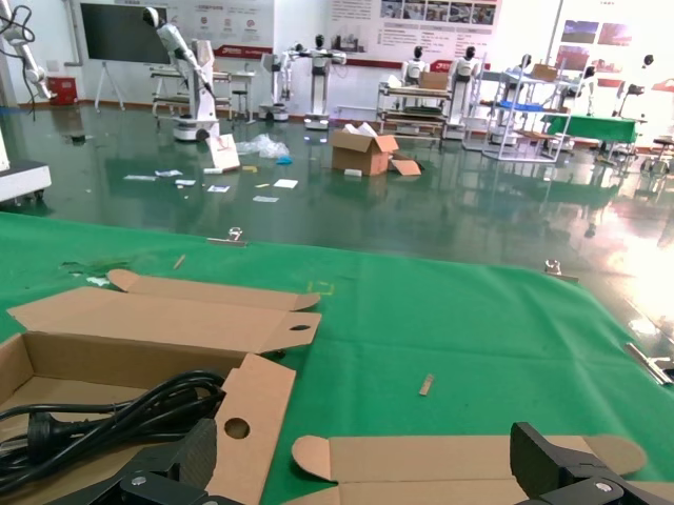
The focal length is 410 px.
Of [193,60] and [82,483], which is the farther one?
[193,60]

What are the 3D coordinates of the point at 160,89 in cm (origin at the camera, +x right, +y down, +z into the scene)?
(-241.1, -223.4, 552.7)

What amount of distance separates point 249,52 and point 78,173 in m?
2.966

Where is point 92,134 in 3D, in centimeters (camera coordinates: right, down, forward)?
(-281.9, -138.3, 466.2)

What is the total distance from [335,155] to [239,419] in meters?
4.022

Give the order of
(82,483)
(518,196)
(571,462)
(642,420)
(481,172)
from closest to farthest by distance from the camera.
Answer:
1. (571,462)
2. (82,483)
3. (642,420)
4. (518,196)
5. (481,172)

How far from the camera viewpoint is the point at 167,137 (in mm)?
4793

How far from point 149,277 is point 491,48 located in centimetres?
576.3

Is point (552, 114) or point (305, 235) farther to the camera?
point (552, 114)

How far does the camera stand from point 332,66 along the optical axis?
5479 mm

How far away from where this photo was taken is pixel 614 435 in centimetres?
39.7

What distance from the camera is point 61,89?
548.6 cm

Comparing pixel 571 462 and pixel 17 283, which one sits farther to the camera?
pixel 17 283

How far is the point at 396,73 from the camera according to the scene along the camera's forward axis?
549.3 cm

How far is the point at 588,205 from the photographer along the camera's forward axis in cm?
365.2

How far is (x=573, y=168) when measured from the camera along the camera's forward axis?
4.765 m

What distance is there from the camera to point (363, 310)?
575 mm

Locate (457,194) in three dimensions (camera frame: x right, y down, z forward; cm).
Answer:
(106.9, -55.3, 372.9)

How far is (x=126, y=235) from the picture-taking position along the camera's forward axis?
2.456 ft

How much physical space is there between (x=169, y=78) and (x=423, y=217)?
424.4cm

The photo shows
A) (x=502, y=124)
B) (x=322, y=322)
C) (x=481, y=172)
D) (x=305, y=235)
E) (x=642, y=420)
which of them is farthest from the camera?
(x=502, y=124)

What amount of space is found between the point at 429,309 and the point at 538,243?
2.585 m

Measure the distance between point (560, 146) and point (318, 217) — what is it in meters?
3.544
